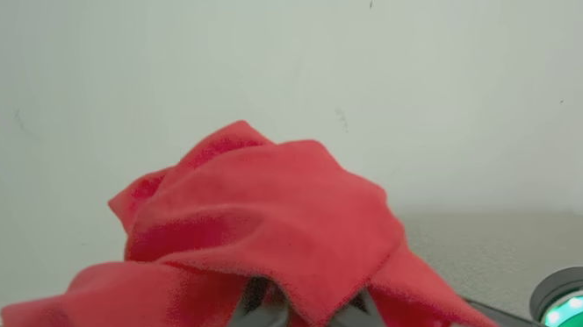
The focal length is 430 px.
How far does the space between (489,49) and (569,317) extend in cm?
67.2

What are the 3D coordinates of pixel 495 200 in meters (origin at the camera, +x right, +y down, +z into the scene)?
(0.465, 0.084, 0.969)

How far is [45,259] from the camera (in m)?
0.56

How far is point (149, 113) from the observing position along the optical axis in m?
0.54

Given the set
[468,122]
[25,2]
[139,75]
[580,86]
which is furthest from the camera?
[580,86]

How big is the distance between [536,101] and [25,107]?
2.866ft

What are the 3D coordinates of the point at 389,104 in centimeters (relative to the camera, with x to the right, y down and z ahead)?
(15.8, -9.4, 70.8)

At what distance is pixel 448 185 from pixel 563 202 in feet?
1.53

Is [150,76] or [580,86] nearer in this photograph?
[150,76]

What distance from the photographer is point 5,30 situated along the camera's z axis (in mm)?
439

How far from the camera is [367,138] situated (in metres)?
0.72

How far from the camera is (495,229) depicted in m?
0.69

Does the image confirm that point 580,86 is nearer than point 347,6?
No

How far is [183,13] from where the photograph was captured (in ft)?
1.67

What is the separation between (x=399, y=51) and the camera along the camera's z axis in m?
0.67

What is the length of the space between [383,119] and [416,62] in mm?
100

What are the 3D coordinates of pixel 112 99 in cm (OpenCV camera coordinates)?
(-21.0, -7.5, 51.5)

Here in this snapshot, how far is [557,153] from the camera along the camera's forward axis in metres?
0.98

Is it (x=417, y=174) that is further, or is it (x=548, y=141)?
(x=548, y=141)

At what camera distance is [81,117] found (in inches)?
19.96

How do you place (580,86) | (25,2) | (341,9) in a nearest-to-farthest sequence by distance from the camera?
(25,2) < (341,9) < (580,86)

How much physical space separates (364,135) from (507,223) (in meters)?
0.29

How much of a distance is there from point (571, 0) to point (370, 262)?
890 millimetres
